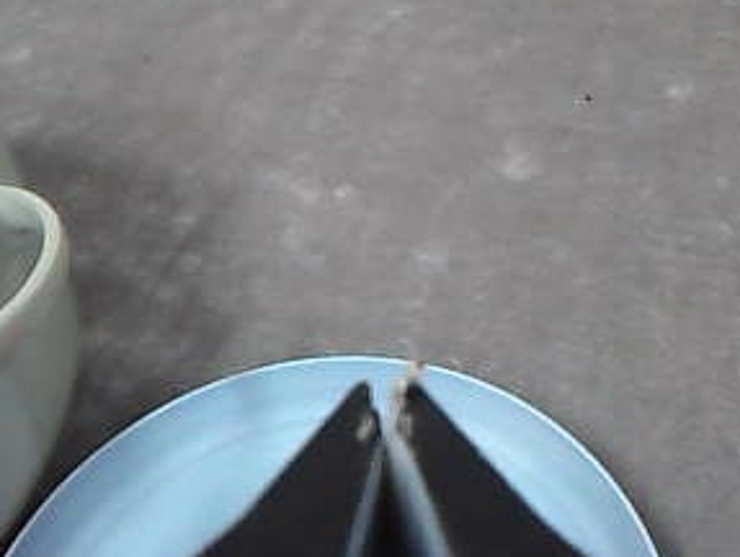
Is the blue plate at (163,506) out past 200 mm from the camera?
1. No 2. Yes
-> 2.
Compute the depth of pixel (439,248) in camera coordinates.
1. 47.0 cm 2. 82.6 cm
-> 1.
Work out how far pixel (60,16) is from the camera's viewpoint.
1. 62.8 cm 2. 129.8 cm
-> 1.
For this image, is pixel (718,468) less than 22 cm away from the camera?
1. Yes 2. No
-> 2.
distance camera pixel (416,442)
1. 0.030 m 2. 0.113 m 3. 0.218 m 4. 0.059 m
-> 2.
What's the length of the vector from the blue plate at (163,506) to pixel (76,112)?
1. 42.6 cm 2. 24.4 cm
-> 2.
